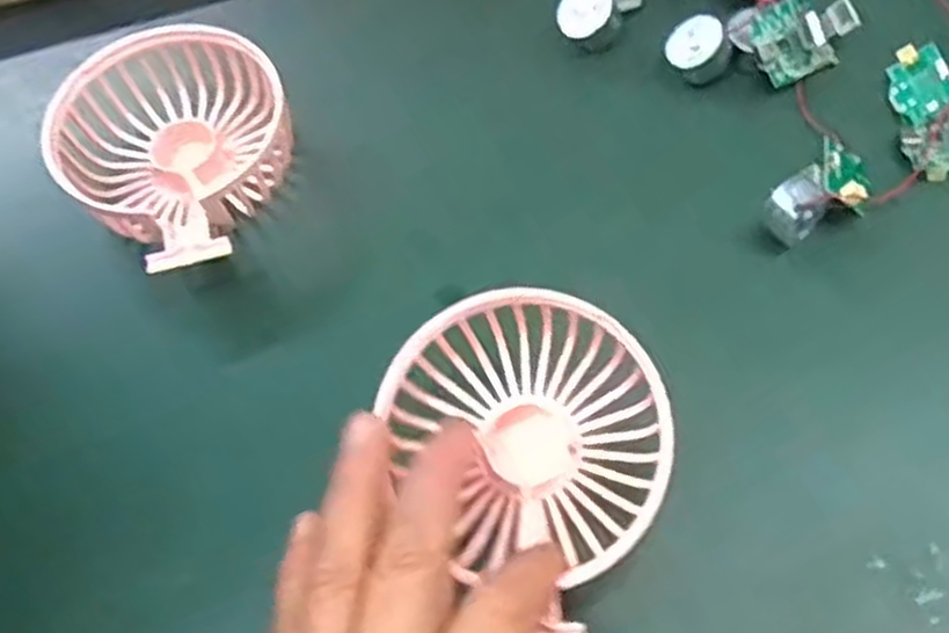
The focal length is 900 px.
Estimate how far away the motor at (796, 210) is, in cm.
33.5
